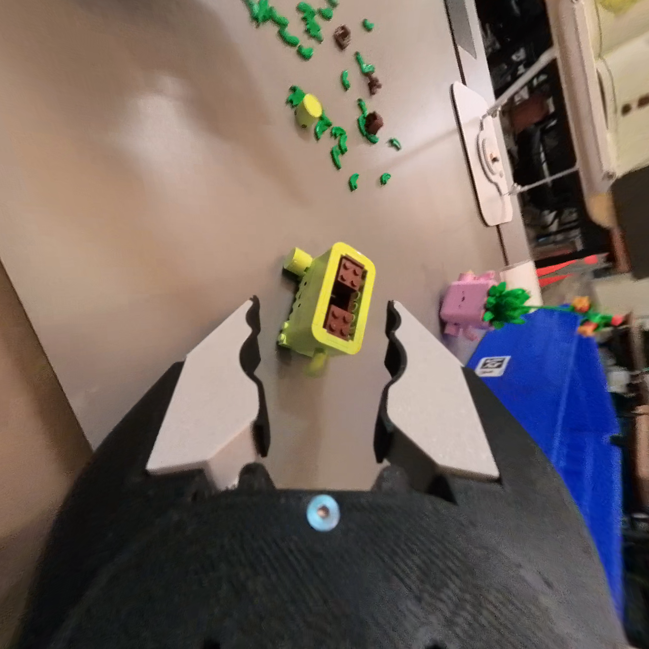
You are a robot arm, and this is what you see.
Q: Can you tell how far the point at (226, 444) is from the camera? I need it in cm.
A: I'd say 6.5 centimeters.
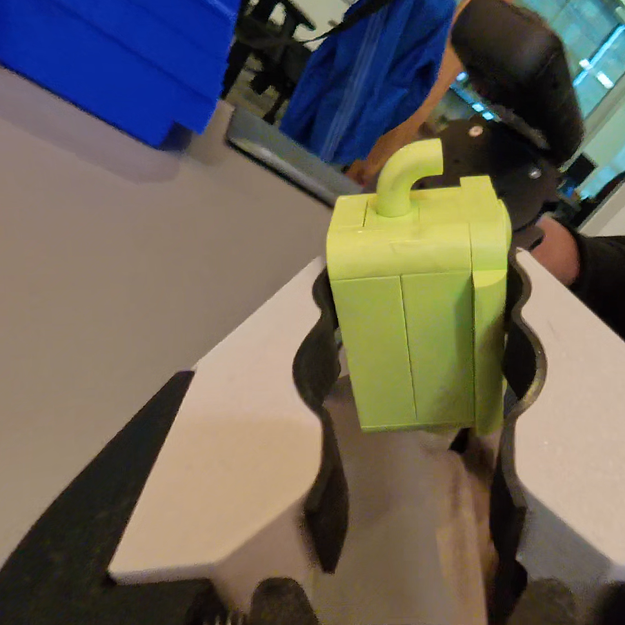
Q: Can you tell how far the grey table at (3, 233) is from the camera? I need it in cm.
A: I'd say 24.2 centimeters.
